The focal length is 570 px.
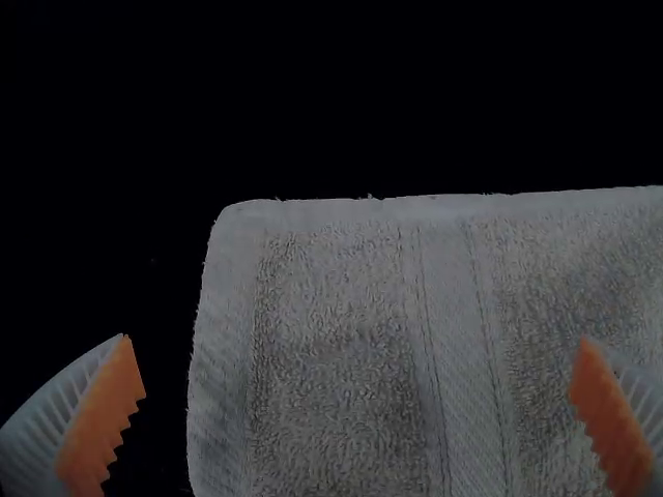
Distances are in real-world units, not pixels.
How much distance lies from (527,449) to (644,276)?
73 millimetres

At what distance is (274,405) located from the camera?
155 mm

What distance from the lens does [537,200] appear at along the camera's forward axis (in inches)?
7.38

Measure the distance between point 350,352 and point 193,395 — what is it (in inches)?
1.90

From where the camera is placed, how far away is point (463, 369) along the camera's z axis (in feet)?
0.53

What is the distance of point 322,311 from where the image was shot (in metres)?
0.17

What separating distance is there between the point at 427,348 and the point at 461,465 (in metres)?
0.04

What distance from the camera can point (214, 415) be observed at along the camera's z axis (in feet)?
0.51

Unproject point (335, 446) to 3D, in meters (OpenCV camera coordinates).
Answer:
(-0.007, 0.052, 0.150)

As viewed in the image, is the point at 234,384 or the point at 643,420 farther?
the point at 234,384

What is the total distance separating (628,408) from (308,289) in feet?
0.34

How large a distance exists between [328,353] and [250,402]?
2.7 centimetres

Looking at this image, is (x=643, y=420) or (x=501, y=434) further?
(x=501, y=434)

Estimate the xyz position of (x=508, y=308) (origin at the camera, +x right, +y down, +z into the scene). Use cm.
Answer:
(4.4, 1.5, 16.8)

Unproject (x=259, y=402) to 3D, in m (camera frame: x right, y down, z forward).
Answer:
(-0.029, 0.041, 0.156)

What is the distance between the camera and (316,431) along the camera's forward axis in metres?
0.15

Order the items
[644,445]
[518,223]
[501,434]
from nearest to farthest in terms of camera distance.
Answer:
[644,445] → [501,434] → [518,223]

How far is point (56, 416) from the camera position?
0.301 ft

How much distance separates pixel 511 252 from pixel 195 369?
105mm

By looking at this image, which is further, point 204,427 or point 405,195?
point 405,195

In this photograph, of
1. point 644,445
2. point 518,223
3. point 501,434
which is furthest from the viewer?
point 518,223

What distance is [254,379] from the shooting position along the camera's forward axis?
159 millimetres

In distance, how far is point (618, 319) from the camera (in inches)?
6.53
